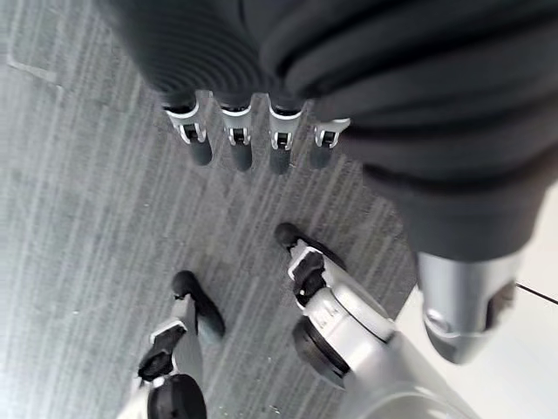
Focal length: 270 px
Looking at the spot at <79, 253> and the spot at <170, 320>, the one further back is the spot at <79, 253>.
The spot at <298, 260> sits 0.48 m from the camera.
Between the spot at <95, 290> and the spot at <287, 47>, the more distant from the lens is the spot at <95, 290>.
The camera is separated from the spot at <61, 256> by 0.64 m.
